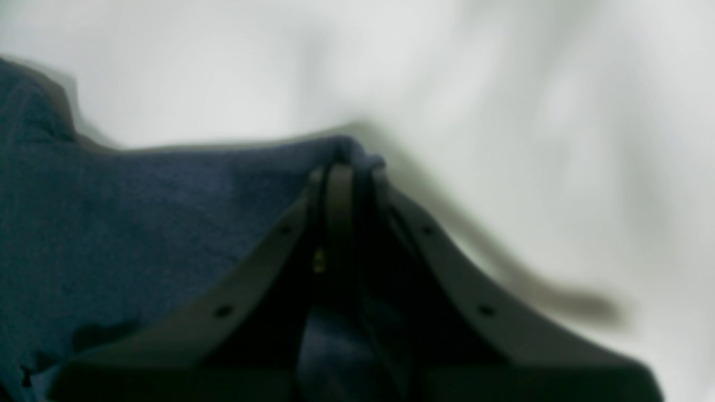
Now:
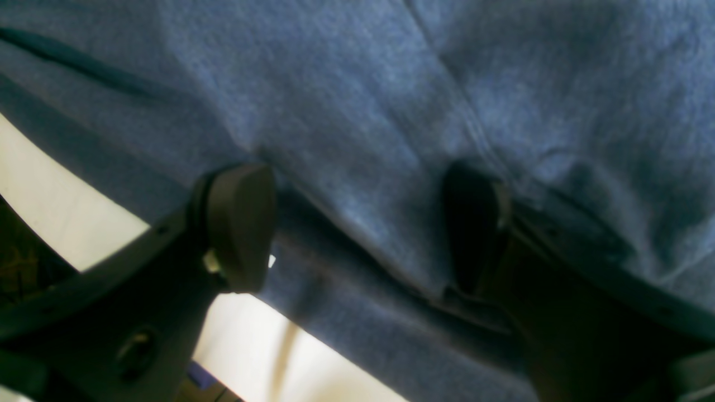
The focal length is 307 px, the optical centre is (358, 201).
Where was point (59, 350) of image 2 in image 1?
on the gripper
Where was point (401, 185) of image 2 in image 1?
out of view
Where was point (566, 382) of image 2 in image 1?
on the gripper
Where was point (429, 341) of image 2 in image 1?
out of view
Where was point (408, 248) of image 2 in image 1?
out of view
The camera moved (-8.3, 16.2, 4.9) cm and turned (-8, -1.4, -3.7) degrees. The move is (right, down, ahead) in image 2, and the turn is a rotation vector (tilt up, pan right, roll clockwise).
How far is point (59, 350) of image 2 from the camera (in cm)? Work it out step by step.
Match in image 1: it moves with the camera, so can't triangulate
Estimated depth ≈ 4.7 cm
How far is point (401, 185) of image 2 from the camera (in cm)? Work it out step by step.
Match in image 1: out of view, so can't triangulate
Estimated depth ≈ 10.5 cm
